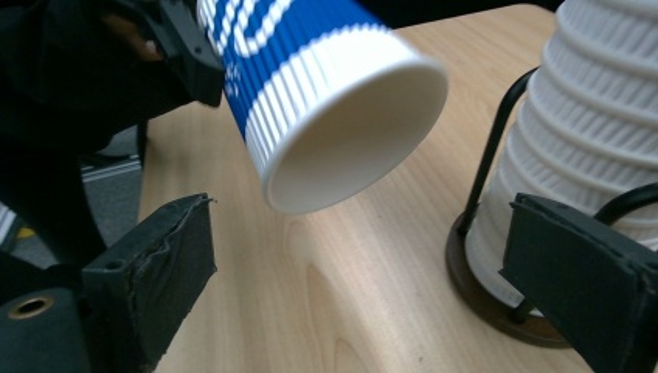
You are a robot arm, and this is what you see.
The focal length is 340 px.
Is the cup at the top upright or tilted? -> The cup at the top is tilted, with its open rim facing the camera.
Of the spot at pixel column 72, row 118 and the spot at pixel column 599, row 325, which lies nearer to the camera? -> The spot at pixel column 599, row 325.
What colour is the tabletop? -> Light wood brown
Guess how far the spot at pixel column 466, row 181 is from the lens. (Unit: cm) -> 28.9 centimeters.
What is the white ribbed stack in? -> The white ribbed stack is in a black wire holder with a round brown base.
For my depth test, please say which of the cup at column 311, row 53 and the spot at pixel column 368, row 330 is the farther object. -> The spot at pixel column 368, row 330.
